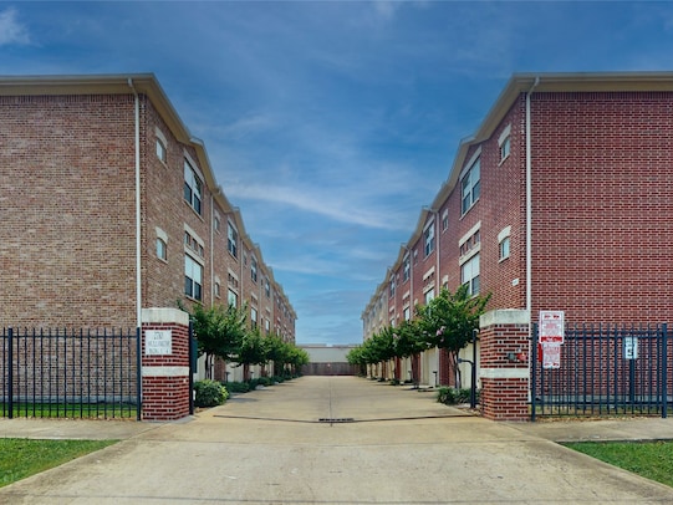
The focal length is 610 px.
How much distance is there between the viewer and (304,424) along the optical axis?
43.0ft

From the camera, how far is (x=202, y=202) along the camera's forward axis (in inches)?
1063

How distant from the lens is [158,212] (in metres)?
19.3

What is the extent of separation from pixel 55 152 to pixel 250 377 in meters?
23.4

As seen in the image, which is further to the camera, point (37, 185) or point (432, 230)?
point (432, 230)

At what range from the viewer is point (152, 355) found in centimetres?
1250

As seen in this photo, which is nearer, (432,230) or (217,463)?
(217,463)

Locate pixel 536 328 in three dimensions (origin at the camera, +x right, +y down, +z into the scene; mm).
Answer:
(4234, 1620, 13069)

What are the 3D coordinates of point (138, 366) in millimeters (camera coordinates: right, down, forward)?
(-4069, 2342, 12455)

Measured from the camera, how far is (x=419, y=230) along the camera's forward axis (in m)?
37.8

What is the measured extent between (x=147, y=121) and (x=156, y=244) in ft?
12.4

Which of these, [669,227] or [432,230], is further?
[432,230]

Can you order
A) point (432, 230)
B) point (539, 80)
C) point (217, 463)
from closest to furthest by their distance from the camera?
point (217, 463) < point (539, 80) < point (432, 230)

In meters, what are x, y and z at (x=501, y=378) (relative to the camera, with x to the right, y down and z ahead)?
(3.33, 2.54, 12.41)

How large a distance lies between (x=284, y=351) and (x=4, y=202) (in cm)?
2872

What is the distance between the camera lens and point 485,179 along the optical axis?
865 inches

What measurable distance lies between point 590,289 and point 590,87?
5.62 metres

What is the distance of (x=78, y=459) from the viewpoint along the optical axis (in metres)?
8.46

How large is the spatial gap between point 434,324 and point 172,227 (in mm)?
9622

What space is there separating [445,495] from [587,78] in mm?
13755

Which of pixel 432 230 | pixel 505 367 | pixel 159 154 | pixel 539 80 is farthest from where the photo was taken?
pixel 432 230

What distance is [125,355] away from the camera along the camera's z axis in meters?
17.6

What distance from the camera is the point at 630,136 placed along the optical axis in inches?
690
